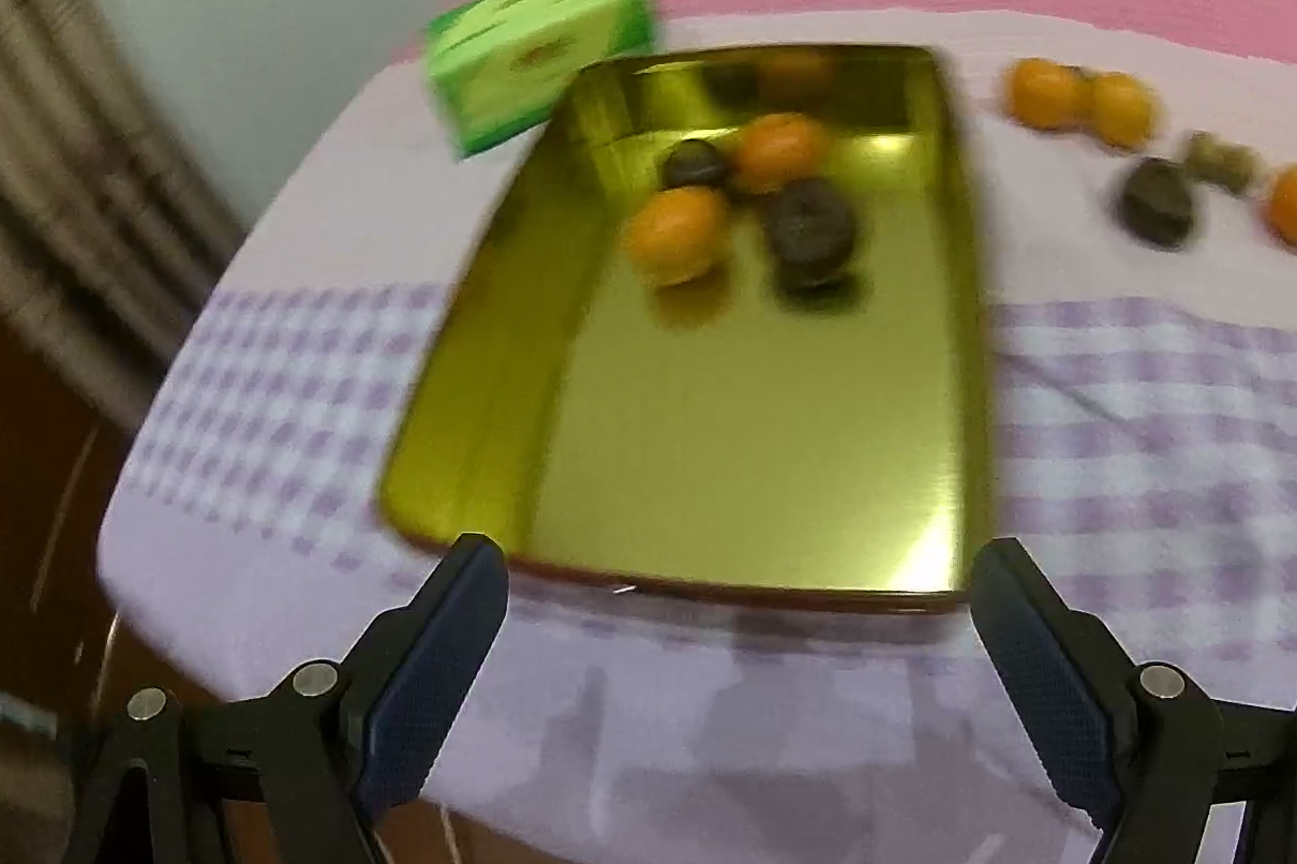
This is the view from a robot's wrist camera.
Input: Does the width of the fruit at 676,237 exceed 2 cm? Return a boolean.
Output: True
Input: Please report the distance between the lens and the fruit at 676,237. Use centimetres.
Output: 24.7 cm.
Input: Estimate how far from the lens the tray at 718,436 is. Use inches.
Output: 9.0 in.
